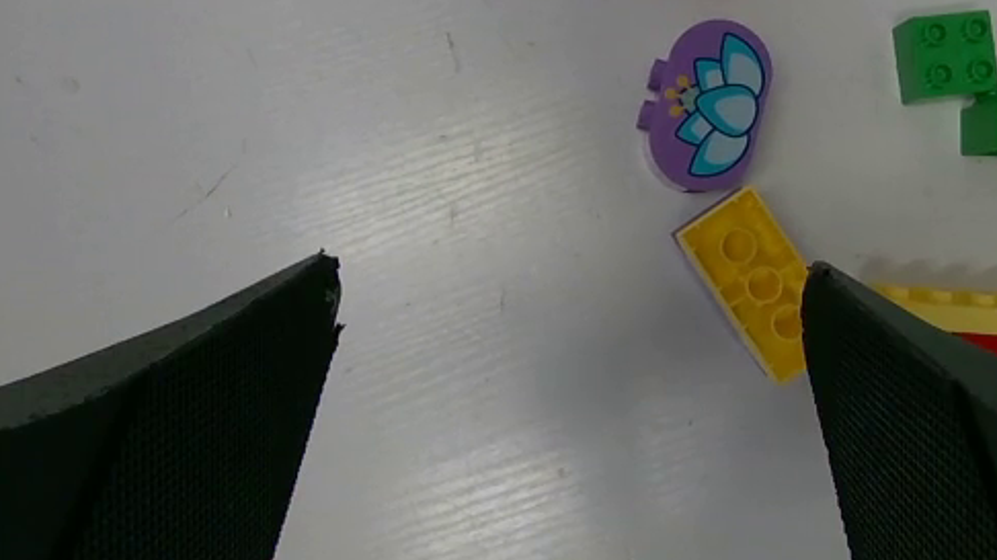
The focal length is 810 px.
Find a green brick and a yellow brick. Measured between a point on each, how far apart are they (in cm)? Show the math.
Green brick: at (944, 50), depth ~ 30.6 cm
Yellow brick: at (735, 245), depth ~ 28.0 cm
Offset across the image ~ 11.2 cm
Depth offset = 30.6 - 28.0 = 2.6 cm
Straight-line distance = sqrt(offset across the image**2 + depth offset**2) = sqrt(11.2**2 + 2.6**2) = 11.5 cm
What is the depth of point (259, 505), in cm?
11.7
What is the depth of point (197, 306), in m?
0.32
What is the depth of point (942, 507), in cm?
8.7
